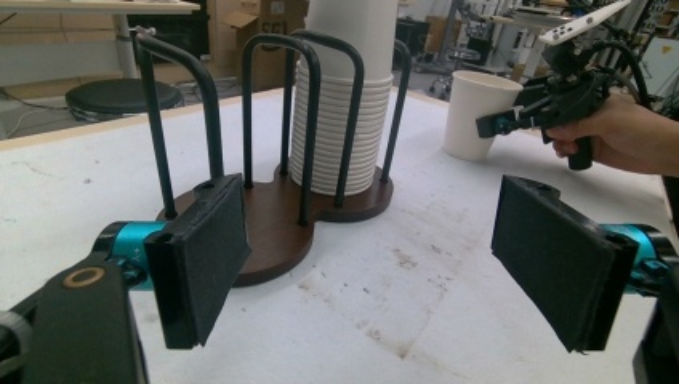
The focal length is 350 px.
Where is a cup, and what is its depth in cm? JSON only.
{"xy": [484, 93], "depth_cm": 37.7}
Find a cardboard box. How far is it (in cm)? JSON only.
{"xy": [265, 16], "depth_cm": 244.5}
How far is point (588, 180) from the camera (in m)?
0.417
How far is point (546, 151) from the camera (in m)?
0.486
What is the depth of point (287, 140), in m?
0.295
